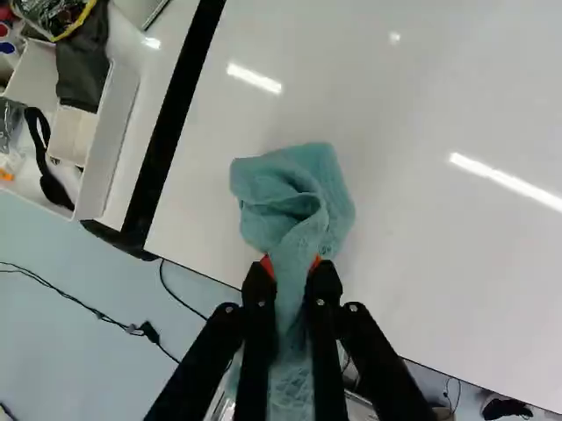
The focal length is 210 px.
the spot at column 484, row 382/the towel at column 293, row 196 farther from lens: The spot at column 484, row 382
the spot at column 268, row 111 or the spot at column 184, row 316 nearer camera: The spot at column 268, row 111
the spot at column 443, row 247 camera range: 25.4 cm
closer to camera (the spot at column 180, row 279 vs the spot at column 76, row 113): The spot at column 76, row 113
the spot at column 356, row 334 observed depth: 11.0 cm
